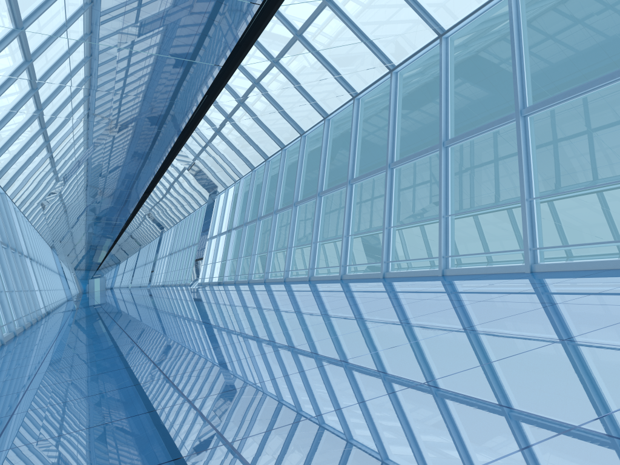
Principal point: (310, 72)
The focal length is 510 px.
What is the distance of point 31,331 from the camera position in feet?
38.1

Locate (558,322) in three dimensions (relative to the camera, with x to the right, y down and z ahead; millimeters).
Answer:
(1709, 1717, 3525)

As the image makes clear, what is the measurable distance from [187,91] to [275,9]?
124 inches

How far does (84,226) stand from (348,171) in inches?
837

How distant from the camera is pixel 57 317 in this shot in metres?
16.3

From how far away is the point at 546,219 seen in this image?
156ft

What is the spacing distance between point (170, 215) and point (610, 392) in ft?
102

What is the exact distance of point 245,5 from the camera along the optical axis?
614 centimetres

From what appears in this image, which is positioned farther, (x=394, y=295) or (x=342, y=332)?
(x=394, y=295)

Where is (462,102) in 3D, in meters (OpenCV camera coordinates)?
(14.64, 2.81, 49.29)

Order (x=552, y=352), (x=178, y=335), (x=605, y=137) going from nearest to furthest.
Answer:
(x=552, y=352)
(x=178, y=335)
(x=605, y=137)

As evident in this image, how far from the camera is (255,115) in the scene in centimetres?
1189

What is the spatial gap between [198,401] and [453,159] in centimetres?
4486

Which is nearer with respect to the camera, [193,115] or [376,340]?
[376,340]

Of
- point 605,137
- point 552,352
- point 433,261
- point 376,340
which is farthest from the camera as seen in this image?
point 605,137

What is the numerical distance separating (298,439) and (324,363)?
4.63 feet

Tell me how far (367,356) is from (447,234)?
19.5 ft

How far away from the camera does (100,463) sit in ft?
7.25

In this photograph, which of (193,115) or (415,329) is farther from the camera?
(193,115)

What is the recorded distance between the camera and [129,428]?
266 centimetres

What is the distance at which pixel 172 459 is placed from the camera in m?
2.11

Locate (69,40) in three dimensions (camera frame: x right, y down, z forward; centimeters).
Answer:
(-335, -45, 713)

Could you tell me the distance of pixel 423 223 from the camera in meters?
40.1
